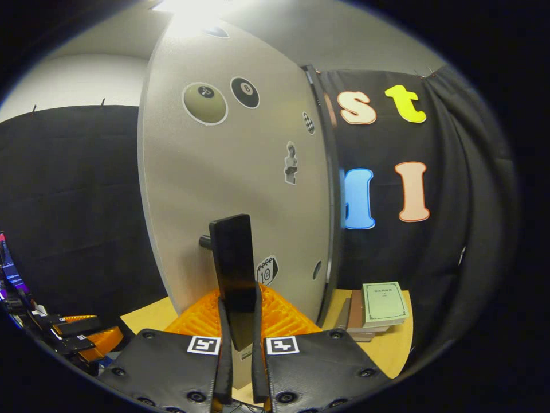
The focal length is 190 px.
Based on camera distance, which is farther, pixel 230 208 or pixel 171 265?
pixel 230 208

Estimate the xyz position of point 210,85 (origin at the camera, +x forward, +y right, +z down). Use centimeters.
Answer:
(11.4, -4.7, -11.6)

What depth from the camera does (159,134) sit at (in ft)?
0.276

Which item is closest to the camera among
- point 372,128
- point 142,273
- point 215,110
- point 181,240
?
point 181,240

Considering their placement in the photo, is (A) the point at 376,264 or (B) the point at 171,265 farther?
(A) the point at 376,264

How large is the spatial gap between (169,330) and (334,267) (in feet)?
1.286

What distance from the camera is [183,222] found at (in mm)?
101

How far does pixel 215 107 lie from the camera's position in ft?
0.394

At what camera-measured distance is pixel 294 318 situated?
3.37 inches

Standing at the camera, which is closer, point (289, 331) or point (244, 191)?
point (289, 331)

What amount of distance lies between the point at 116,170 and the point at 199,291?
73.0cm

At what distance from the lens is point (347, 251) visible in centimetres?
81.6

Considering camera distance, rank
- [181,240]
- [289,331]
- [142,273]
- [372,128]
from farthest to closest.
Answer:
[372,128], [142,273], [181,240], [289,331]

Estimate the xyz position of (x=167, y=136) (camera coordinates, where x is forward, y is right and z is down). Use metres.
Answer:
(0.089, -0.063, -0.049)

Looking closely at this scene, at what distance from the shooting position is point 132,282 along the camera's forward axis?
568mm

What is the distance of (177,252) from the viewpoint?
9.6 centimetres

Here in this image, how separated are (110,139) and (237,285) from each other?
2.608ft

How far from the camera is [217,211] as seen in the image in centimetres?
12.6

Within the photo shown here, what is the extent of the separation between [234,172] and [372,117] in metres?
0.919

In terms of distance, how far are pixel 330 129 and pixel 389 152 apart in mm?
579

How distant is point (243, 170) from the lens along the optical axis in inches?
5.81

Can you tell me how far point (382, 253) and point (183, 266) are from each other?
36.25 inches

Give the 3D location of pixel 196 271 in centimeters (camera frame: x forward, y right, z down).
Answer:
(10.7, -5.1, 5.0)
